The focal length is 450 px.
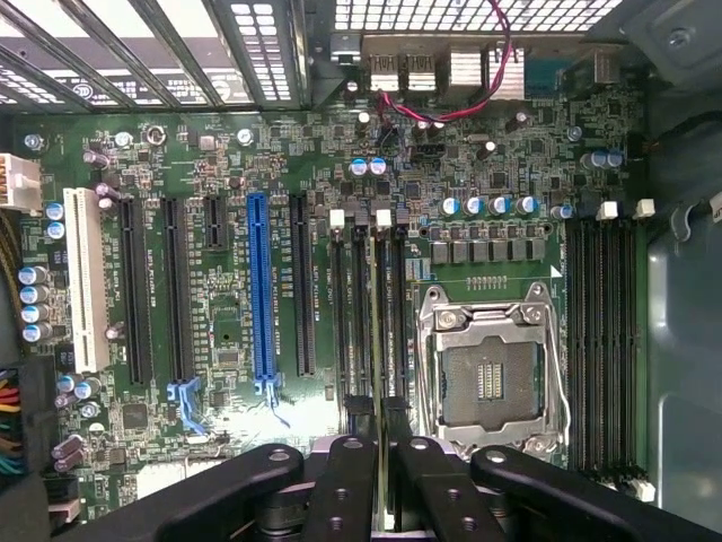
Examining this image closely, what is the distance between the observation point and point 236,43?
0.495 ft

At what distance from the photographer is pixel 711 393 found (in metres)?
0.210

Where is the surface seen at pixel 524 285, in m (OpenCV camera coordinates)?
(0.087, 0.005, 0.236)

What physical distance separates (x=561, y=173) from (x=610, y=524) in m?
0.197

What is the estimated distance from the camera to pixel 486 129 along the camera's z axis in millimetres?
231

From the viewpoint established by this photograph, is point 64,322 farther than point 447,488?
Yes

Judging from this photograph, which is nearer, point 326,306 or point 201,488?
point 201,488

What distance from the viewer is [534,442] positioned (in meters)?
0.236

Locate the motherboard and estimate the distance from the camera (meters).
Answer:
[231,306], 0.224 meters

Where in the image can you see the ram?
(384, 480)

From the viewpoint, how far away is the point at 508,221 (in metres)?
0.234

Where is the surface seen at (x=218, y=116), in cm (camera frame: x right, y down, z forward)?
(-7.0, -7.9, 22.0)

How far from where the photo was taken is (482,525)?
0.072m

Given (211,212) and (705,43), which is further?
(211,212)

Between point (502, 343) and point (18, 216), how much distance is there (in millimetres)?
249

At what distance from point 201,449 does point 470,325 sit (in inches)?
5.98

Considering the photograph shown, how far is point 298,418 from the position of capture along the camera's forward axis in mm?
229

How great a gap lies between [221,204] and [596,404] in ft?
0.729

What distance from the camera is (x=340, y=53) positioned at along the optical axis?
198 millimetres

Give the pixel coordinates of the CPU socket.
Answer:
(487,378)
